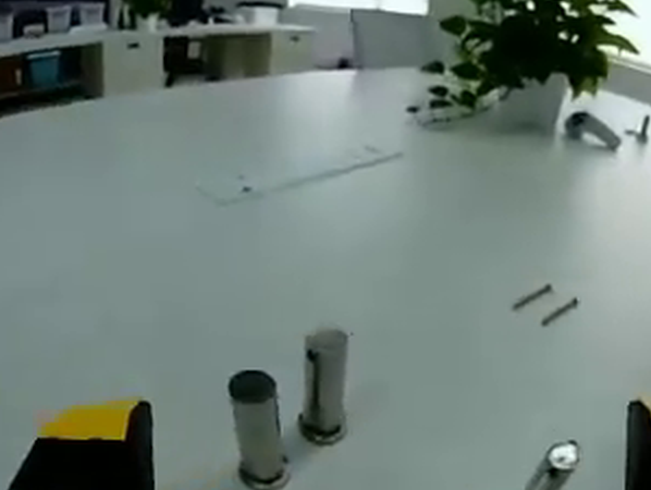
Need depth of point (x=342, y=181) from the camera. (in millimetres) Return JSON. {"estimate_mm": 529}
please estimate depth for point (x=477, y=414)
(in millimetres) Return JSON. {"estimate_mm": 239}
which one is more distant point (x=427, y=482) or point (x=240, y=35)
Return JSON. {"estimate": "point (x=240, y=35)"}
Find the distance between point (x=477, y=414) and point (x=290, y=325). (in millimetres) Return JSON. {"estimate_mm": 133}
